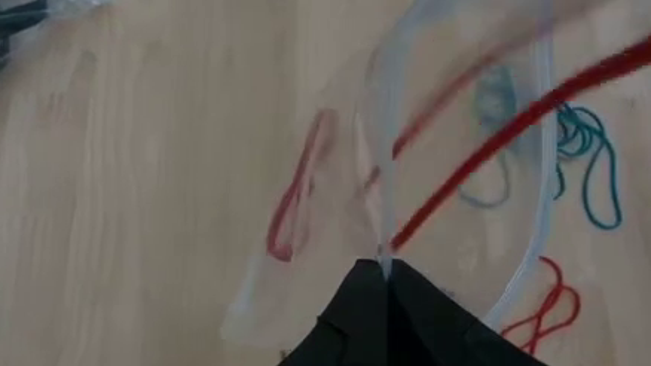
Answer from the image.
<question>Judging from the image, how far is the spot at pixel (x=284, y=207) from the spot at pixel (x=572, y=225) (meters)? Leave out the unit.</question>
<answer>0.21</answer>
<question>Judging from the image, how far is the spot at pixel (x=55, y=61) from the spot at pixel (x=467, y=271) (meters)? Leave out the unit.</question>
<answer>0.29</answer>
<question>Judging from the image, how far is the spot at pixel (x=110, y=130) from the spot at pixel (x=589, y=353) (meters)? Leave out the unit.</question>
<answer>0.34</answer>
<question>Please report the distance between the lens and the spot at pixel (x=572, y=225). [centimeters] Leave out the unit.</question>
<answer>34</answer>
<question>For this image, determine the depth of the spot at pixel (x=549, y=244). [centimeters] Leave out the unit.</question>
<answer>33</answer>
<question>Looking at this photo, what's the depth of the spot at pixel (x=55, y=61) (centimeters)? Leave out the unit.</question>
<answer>30</answer>
